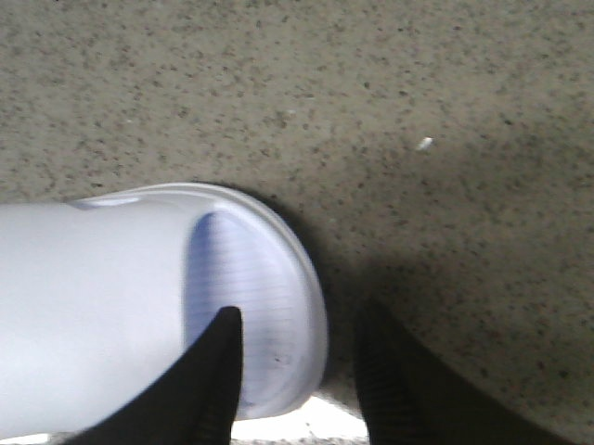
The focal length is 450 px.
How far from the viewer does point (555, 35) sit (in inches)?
7.65

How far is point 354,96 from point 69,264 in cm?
13.8

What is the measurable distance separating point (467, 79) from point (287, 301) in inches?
4.85

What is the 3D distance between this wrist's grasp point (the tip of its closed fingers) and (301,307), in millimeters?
51

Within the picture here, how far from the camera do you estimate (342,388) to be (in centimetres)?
18.5

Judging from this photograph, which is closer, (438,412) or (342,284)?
(438,412)

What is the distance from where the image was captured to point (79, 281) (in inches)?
6.58

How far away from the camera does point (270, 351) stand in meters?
0.174

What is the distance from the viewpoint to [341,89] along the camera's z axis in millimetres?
211

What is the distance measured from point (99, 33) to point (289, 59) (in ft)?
0.359

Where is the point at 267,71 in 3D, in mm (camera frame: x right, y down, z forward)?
(-16, -69, 221)

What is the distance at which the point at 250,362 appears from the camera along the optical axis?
176 mm

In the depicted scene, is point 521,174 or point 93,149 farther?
point 93,149

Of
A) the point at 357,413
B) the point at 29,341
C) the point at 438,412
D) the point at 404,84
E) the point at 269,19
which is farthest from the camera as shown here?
the point at 269,19

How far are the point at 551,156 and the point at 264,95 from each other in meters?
0.128

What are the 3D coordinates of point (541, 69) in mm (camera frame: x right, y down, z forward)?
(101, -61, 193)

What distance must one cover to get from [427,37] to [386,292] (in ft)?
0.380

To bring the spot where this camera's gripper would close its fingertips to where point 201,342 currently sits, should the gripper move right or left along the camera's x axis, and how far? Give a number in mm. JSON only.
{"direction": "left", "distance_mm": 21}

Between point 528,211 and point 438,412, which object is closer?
point 438,412

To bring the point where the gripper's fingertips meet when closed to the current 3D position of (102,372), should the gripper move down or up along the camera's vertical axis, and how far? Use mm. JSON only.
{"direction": "down", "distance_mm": 24}

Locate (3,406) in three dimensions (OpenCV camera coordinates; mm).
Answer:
(-105, 68, 160)

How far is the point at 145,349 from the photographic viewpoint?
0.162 metres

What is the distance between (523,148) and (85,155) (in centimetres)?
20.7

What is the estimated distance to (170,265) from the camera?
0.555 feet

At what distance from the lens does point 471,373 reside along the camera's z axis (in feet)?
0.576

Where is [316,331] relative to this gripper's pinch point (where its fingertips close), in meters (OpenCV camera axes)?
(0.005, 0.011, 0.048)

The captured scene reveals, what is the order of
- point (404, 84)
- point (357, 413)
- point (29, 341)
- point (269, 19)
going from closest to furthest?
point (29, 341), point (357, 413), point (404, 84), point (269, 19)
